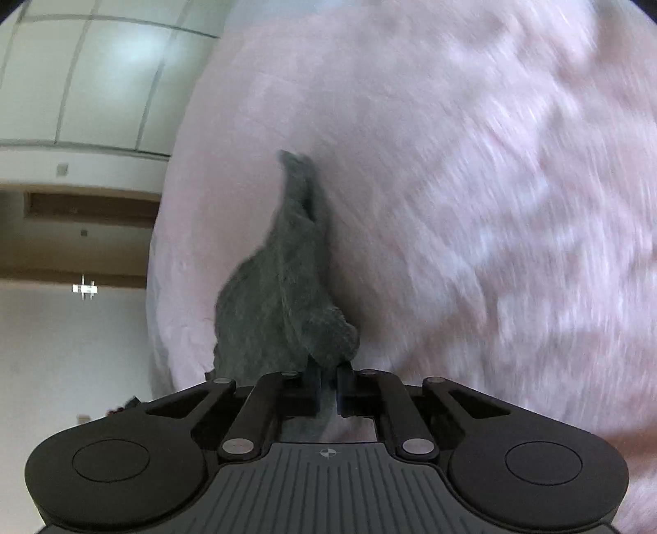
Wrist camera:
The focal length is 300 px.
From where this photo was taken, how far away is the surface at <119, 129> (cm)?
144 cm from the camera.
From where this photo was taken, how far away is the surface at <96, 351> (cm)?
161 cm from the camera.
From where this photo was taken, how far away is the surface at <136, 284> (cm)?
222 cm from the camera.
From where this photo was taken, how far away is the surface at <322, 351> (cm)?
12 cm from the camera.
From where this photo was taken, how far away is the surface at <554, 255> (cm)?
7 cm from the camera.
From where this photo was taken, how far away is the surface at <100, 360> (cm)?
159 cm from the camera.
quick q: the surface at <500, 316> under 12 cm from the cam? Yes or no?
Yes.
